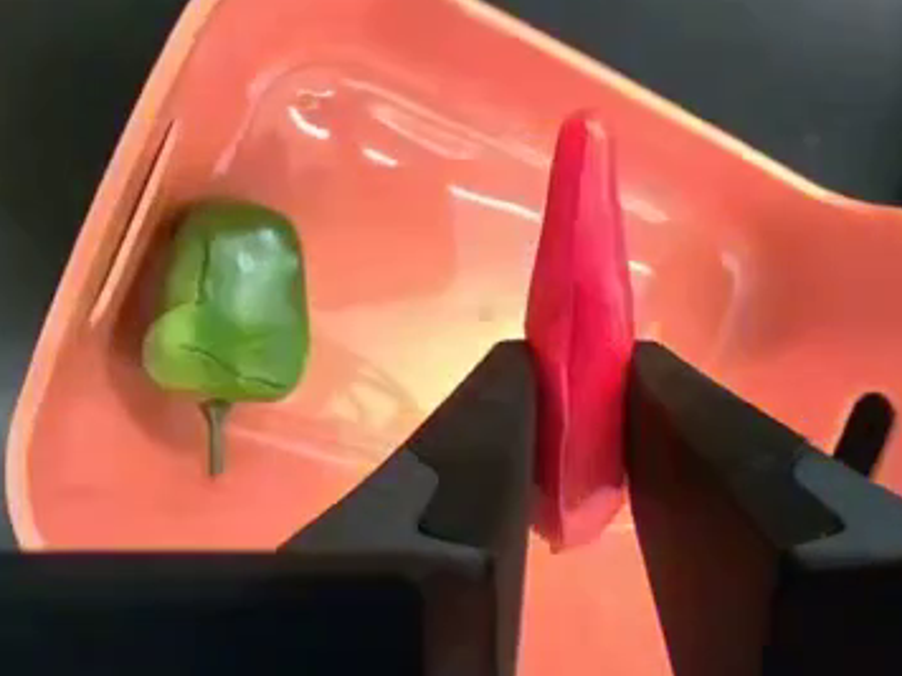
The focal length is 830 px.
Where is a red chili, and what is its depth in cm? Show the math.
Position in the image: (578, 343)
Edges: (525, 331), (634, 331)
Size in the image = 634 - 525 = 109 px
Physical size ~ 1.3 cm
Distance from the camera = focal length * physical size / size in the image = 830 * 1.3 / 109 = 9.9 cm
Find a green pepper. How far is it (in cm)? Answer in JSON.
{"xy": [229, 312], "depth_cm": 13.7}
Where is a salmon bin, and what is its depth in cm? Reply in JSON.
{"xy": [467, 302], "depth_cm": 17.8}
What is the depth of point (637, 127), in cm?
15.8
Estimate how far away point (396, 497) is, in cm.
6.5
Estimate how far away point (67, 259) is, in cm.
15.2
